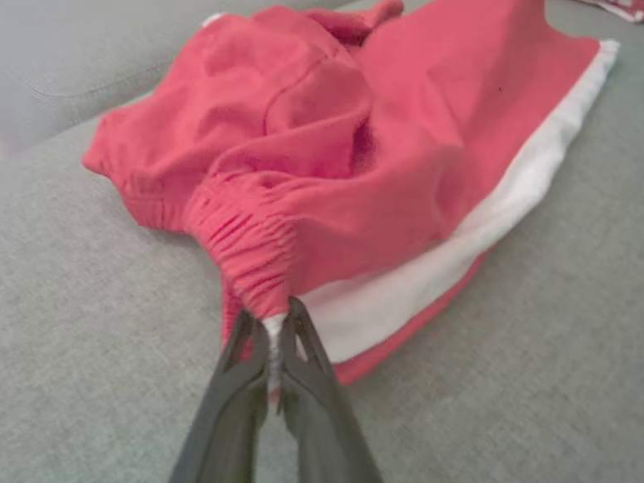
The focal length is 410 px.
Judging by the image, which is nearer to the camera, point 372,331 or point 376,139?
point 372,331

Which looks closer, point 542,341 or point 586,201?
point 542,341

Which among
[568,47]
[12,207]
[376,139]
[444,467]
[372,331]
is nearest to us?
[444,467]

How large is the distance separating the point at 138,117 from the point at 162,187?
41 millimetres

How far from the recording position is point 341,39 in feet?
0.936

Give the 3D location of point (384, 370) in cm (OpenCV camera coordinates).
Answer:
(2.1, 4.4, 13.8)

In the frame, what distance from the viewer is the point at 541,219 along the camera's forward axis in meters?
0.183

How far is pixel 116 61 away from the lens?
1.480 ft

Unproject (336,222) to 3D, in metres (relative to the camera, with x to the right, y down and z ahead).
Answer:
(0.005, -0.006, 0.134)

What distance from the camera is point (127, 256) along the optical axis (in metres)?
0.172

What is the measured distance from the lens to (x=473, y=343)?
0.473 ft

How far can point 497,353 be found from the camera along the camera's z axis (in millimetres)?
142

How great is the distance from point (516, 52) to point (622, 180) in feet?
0.305

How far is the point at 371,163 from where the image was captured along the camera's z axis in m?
0.173

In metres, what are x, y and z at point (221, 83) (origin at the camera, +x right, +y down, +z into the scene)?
(-0.047, -0.074, 0.192)

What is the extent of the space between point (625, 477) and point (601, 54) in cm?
24.5

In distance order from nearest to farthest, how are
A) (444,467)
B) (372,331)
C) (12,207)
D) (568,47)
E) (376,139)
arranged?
(444,467), (372,331), (376,139), (12,207), (568,47)

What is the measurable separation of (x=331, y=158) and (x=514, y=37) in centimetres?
14.9

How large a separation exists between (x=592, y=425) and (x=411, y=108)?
6.01 inches

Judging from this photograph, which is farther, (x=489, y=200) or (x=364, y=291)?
(x=489, y=200)

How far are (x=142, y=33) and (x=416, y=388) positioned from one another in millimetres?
516

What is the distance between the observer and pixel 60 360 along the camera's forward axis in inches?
5.39

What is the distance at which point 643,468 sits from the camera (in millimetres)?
120
